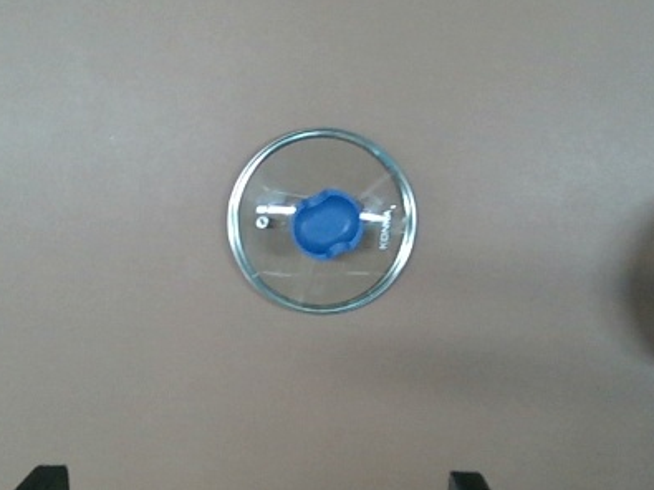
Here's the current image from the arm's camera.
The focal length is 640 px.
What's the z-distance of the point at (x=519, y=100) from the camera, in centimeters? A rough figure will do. Approximately 61cm
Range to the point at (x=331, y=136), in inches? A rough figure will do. Approximately 24in
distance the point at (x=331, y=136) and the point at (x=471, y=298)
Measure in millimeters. Approximately 203mm
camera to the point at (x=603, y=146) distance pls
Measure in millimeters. Approximately 618mm
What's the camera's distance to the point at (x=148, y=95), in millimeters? Approximately 581mm
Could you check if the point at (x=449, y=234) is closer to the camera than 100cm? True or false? True
